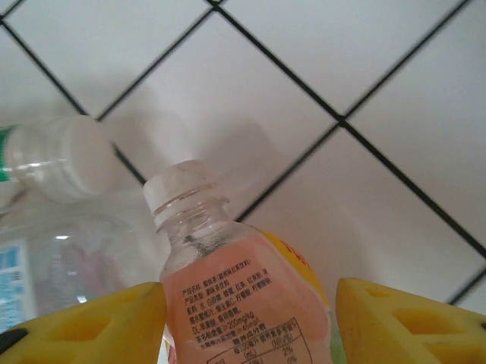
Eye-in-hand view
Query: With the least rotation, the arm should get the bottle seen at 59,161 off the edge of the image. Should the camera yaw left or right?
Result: Right.
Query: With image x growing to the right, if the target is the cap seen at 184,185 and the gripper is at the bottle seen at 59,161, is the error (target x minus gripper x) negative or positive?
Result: Positive.
